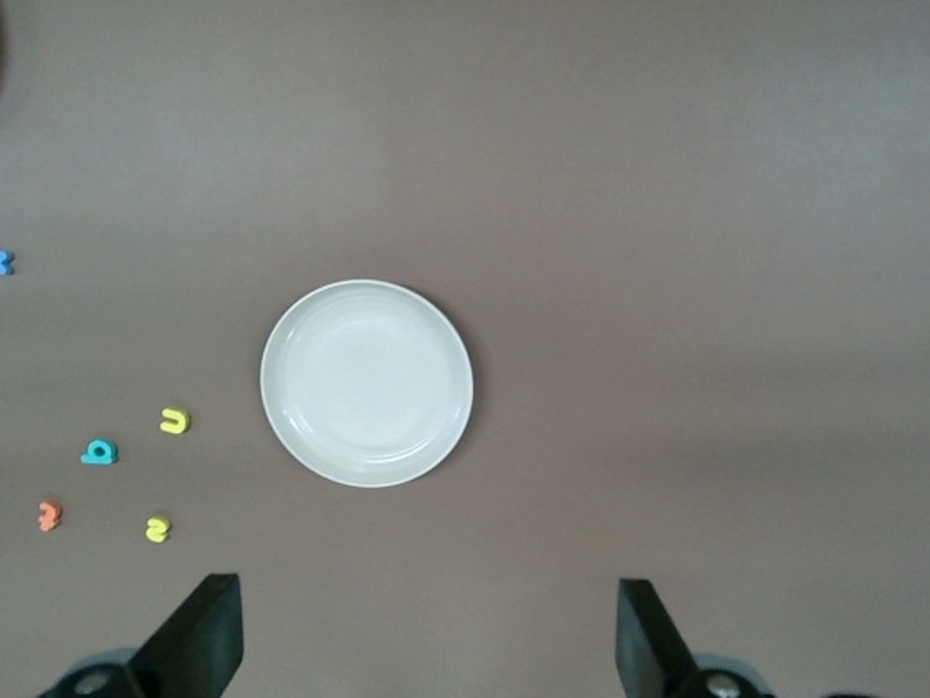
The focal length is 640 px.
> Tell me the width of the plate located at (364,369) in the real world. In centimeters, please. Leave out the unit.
19.8
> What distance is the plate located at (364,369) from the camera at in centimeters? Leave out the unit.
61.1
